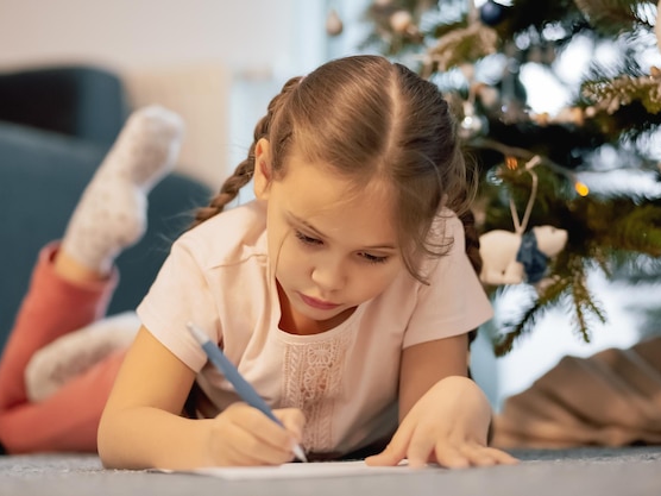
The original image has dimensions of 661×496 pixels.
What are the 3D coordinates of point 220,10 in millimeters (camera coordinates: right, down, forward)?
(-234, -505, 2124)

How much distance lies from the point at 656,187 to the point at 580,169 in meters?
0.10

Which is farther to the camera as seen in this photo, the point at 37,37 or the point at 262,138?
the point at 37,37

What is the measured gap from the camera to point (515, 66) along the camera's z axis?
1.20 m

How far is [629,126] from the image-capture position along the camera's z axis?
997 mm

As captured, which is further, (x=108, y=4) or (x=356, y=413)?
(x=108, y=4)

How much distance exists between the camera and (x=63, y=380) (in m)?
1.28

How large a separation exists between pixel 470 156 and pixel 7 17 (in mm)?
1629

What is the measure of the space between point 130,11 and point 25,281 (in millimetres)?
839

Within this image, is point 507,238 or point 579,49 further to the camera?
point 579,49

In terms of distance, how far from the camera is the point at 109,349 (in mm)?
1281

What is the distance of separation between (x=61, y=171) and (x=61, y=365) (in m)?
0.51

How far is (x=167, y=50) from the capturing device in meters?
2.18

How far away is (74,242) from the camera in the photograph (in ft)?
4.24

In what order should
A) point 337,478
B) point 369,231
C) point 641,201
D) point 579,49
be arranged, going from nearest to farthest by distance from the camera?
point 337,478, point 369,231, point 641,201, point 579,49

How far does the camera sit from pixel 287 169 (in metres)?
0.75

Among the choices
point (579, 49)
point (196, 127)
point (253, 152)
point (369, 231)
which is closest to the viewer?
point (369, 231)

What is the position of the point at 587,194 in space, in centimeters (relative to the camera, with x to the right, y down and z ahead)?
(27, -6, 105)

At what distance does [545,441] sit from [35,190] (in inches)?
36.7

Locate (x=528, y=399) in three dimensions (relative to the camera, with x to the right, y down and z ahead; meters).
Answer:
(0.22, 0.17, 1.13)

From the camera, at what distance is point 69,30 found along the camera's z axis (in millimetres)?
2257

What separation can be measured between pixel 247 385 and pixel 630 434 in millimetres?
568

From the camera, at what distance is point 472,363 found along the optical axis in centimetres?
178
